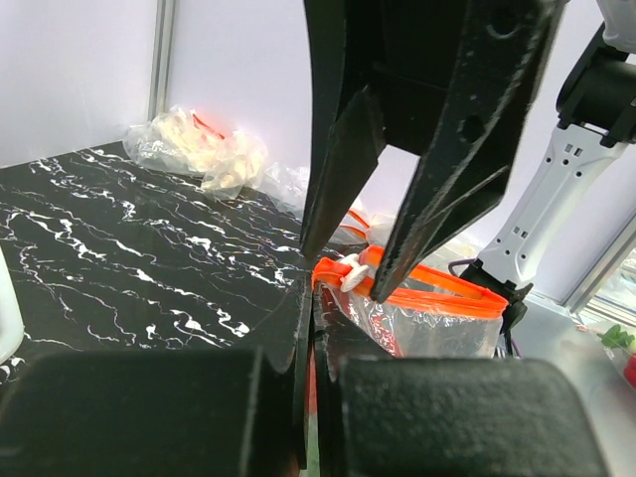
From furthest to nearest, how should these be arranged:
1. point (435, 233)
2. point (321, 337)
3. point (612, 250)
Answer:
point (612, 250), point (435, 233), point (321, 337)

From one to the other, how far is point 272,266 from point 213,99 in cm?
46.8

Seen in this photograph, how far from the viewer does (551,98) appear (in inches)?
26.65

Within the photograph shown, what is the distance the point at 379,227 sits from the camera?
2.263ft

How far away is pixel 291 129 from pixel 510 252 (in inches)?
21.10

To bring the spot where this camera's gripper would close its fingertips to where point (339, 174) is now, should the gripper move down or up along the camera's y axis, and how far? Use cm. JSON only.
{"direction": "up", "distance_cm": 5.0}

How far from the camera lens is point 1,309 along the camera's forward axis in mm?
290

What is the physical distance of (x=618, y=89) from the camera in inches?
14.80

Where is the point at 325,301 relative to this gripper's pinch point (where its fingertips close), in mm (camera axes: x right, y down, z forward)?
(4, -1, -27)

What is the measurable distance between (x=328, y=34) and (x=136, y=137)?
0.778 m

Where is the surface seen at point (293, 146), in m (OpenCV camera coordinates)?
(-0.057, -0.211, 0.857)

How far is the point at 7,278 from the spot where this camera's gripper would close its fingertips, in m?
0.305

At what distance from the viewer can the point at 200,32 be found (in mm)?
819

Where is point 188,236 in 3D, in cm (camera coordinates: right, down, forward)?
(-21.4, -1.0, 63.1)

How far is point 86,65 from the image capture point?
0.704m

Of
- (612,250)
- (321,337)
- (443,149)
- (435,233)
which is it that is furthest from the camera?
(612,250)

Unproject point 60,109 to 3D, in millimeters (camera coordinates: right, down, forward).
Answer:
(-470, -240, 694)

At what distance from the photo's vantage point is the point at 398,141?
0.622 ft

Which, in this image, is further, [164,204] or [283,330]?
[164,204]

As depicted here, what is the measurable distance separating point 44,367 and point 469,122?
128 mm

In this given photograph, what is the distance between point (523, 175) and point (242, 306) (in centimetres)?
57.9

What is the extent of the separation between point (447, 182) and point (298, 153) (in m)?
0.747

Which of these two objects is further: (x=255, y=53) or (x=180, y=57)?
(x=180, y=57)

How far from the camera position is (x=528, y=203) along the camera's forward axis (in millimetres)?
456

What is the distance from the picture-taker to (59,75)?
66.3 centimetres

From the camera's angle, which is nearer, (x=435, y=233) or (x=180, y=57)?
(x=435, y=233)

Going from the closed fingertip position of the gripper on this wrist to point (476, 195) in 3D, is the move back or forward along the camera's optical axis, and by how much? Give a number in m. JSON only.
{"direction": "forward", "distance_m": 0.030}
